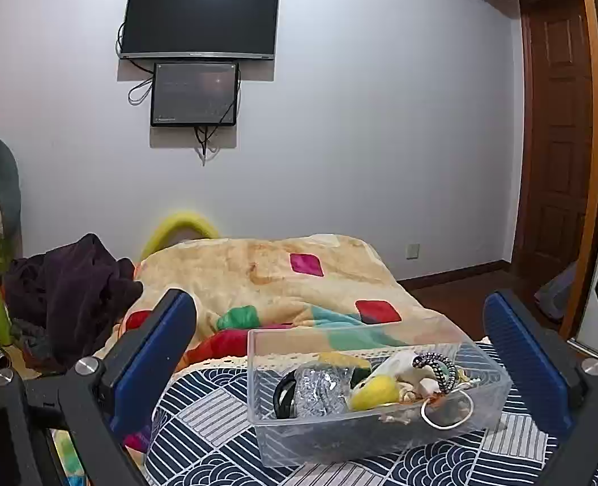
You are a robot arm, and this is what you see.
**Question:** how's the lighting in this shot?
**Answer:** fairly dim indoor light

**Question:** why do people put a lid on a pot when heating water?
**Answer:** it keeps the heat in so the water boils faster.

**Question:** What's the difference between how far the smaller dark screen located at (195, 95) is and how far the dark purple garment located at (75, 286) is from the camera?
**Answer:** about 0.71 meters

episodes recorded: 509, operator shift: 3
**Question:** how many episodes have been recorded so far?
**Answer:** 509 episodes

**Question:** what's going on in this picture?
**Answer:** a gripper with two blue-padded fingers is facing a clear plastic bin of mixed items, with a colorful blanket behind it and two screens on the wall.

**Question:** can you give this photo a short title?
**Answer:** gripper facing a bin of odds and ends

